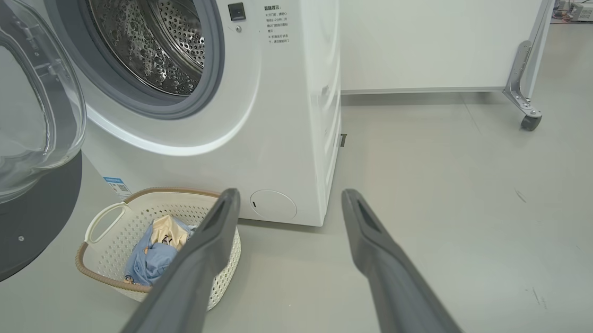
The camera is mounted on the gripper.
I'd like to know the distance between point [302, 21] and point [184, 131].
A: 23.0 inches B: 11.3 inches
B: 11.3 inches
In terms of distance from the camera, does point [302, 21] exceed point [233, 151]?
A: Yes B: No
B: No
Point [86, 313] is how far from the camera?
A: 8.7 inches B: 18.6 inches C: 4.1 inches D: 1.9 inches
B: 18.6 inches
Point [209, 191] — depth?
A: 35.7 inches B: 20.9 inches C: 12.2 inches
B: 20.9 inches
